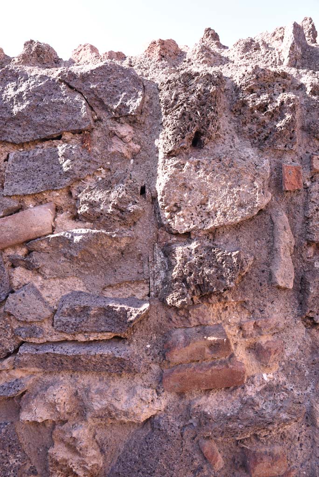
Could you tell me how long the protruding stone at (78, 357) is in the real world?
1 foot
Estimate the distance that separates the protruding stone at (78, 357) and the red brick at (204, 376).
1 foot
